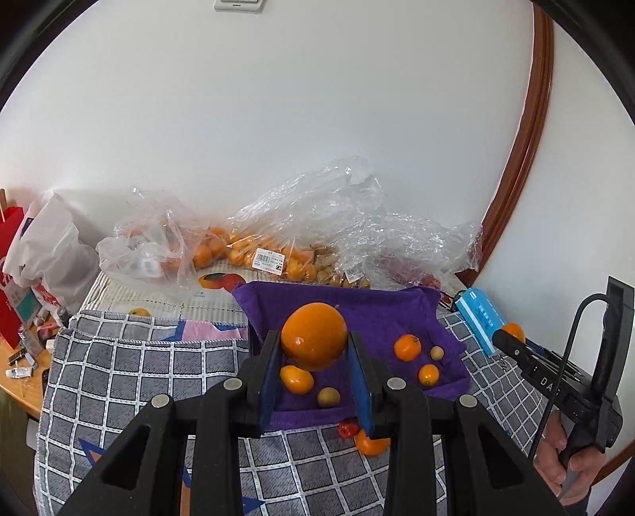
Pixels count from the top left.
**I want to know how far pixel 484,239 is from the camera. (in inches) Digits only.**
24.3

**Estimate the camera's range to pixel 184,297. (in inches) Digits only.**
13.2

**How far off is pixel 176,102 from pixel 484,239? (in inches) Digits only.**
33.8

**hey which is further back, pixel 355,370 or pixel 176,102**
pixel 176,102

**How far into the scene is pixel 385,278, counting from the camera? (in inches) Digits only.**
18.4

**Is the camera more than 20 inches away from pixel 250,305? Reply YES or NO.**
NO

